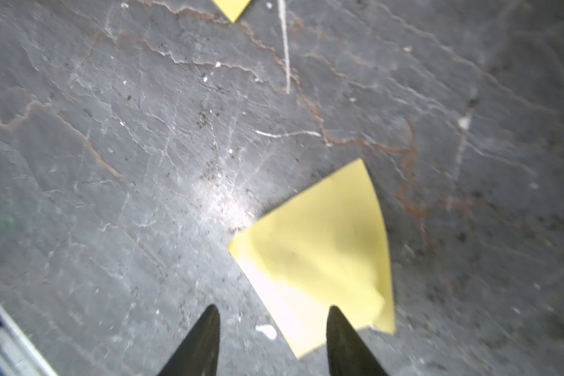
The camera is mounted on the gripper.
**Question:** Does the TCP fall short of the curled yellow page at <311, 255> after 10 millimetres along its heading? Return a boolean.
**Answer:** True

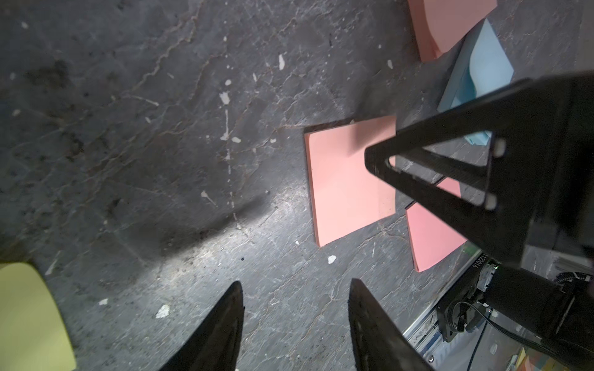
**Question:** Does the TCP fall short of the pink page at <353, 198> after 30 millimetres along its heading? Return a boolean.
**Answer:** True

